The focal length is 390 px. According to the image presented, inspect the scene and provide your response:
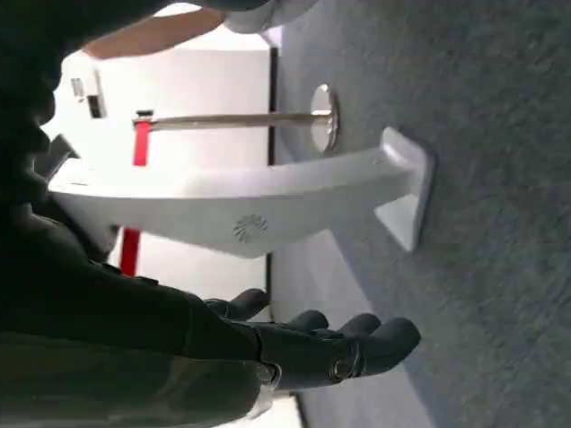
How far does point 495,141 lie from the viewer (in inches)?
30.88

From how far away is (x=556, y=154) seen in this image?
0.647 m

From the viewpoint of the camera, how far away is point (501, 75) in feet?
2.460

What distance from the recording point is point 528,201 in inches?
28.12

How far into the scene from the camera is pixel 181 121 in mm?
1522

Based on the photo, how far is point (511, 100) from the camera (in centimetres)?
73.3

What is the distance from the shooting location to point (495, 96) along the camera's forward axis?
769mm
